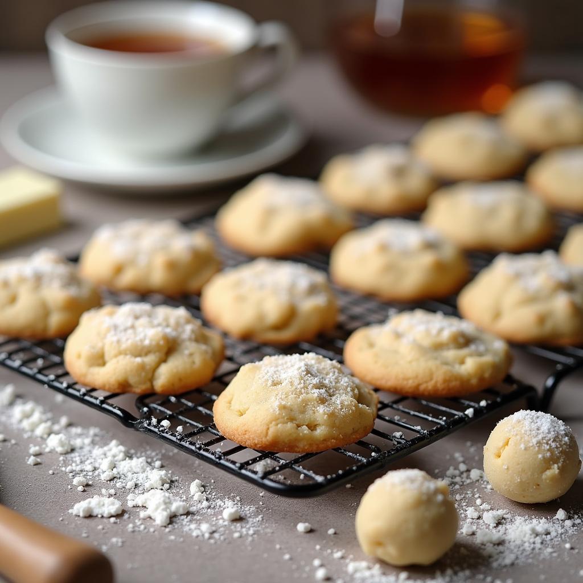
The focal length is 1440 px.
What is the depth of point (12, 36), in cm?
85.3
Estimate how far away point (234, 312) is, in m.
0.504
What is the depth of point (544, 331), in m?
0.498
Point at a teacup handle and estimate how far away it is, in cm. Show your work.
Location: (282, 57)
Edges: (235, 106), (285, 25)
Span in the image = √((285 − 235)² + (106 − 25)²) = 95 px
Real span ≈ 4.5 cm
Depth = focal length × real span ÷ span in the image = 1440 × 4.5 ÷ 95 = 68.2 cm
